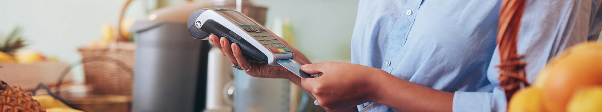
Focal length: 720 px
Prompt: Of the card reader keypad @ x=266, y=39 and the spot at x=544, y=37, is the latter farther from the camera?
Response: No.

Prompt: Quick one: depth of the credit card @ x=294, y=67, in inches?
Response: Somewhere near 40 inches.

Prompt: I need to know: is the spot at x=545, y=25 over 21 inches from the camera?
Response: Yes.

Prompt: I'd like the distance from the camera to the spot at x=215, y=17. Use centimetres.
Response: Maybe 106 centimetres.

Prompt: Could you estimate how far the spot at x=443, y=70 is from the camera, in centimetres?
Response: It's roughly 105 centimetres from the lens.

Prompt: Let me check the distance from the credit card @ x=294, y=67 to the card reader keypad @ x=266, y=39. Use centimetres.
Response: It's about 8 centimetres.

